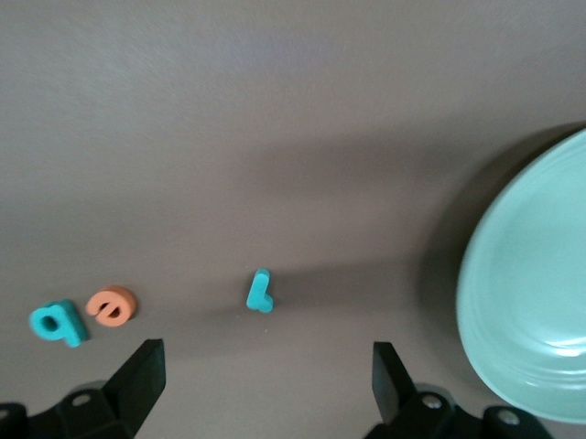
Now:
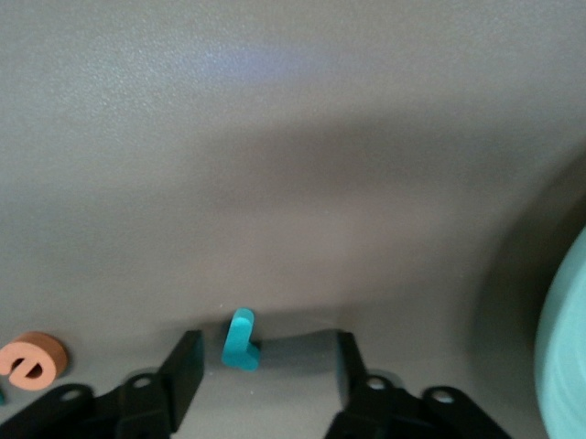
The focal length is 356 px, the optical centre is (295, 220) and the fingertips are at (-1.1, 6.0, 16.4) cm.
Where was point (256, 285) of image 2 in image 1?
[272, 252]
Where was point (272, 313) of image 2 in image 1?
[282, 271]
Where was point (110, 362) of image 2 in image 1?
[166, 306]
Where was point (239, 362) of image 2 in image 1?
[259, 306]
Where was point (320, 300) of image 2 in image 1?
[315, 263]
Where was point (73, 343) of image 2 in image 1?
[141, 293]
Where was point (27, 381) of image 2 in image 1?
[109, 320]
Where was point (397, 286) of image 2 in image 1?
[368, 254]
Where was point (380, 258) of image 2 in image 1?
[356, 234]
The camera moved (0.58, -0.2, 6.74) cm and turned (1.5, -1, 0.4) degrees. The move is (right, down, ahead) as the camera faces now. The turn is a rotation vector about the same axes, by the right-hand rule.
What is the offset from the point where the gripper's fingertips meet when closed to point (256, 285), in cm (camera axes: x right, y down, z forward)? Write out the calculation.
In image 1: (272, 252)
Lens distortion: small
Corrected for the turn = (272, 252) rotated by (-1.5, 1, -0.4) degrees = (278, 262)
Shift in y = 262 - 285 = -23 px
Pixels from centre = 262 - 220 = 42 px
Depth = (focal length · move down - pixels from centre · move ahead) / shift = (356 · (-0.2) - 42 · 6.74) / (-23) = (-71.2 - 283.08) / (-23) = -354.28 / (-23) = 15.4 cm
Right of the camera = (x - centre x) · depth / focal length = (256 - 295) · 15.4 / 356 = -1.7 cm
Down from the camera = (y - centre y) · depth / focal length = (285 - 220) · 15.4 / 356 = 2.8 cm
Offset = (right, down, depth) - fingertips = (-1.7, 2.8, 15.4) - (-1.1, 6.0, 16.4) = (-0.6, -3.2, -1.0) cm
Would closing now pinch that exact spot? no
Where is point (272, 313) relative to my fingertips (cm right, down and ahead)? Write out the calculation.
In image 1: (282, 271)
Lens distortion: small
Corrected for the turn = (282, 271) rotated by (-1.5, 1, -0.4) degrees = (289, 281)
Shift in y = 281 - 313 = -32 px
Pixels from centre = 281 - 220 = 61 px
Depth = (focal length · move down - pixels from centre · move ahead) / shift = (356 · (-0.2) - 61 · 6.74) / (-32) = (-71.2 - 411.14) / (-32) = -482.34 / (-32) = 15.1 cm
Right of the camera = (x - centre x) · depth / focal length = (272 - 295) · 15.1 / 356 = -1.0 cm
Down from the camera = (y - centre y) · depth / focal length = (313 - 220) · 15.1 / 356 = 3.9 cm
Offset = (right, down, depth) - fingertips = (-1.0, 3.9, 15.1) - (-1.1, 6.0, 16.4) = (0.1, -2.1, -1.3) cm
Would closing now pinch that exact spot? no
